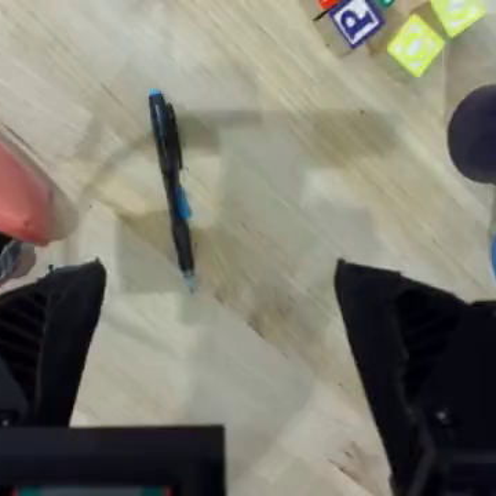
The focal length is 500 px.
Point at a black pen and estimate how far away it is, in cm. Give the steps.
Position in the image: (163, 117)
Endpoints: (158, 92), (194, 291)
Size in pixels = √((194 − 158)² + (291 − 92)²) = 202 px
Physical size ≈ 14.7 cm
Distance = focal length × physical size / size in pixels = 500 × 14.7 / 202 = 36.4 cm
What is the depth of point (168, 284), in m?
0.380
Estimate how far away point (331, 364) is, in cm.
40.6
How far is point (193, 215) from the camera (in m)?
0.372
